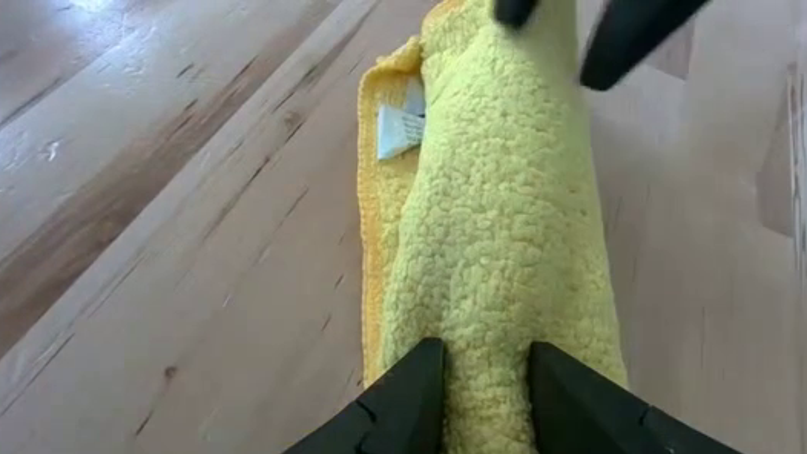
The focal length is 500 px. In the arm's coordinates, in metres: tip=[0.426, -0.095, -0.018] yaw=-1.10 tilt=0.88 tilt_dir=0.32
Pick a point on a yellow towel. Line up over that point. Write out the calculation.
Yellow towel: at (482, 227)
Where the gripper would land: (493, 367)
Offset right in the image ≈ -0.004 m
Offset up in the image ≈ 0.029 m
Image right, in the arm's axes = (cos(yaw), sin(yaw)) = (cos(-1.10), sin(-1.10)) = (0.454, -0.891)
Image up, in the arm's axes = (-sin(yaw), cos(yaw)) = (0.891, 0.454)
Move = offset right · image right + offset up · image up = -0.004 · (0.454, -0.891) + 0.029 · (0.891, 0.454) = (0.024, 0.017) m
Target = tip + move = (0.426, -0.095) + (0.024, 0.017) = (0.450, -0.078) m
Distance to move = √(0.024² + 0.017²) = 0.029 m
Lined up before the move (within 0.02 m)? 0.029 ≥ 0.02, so no
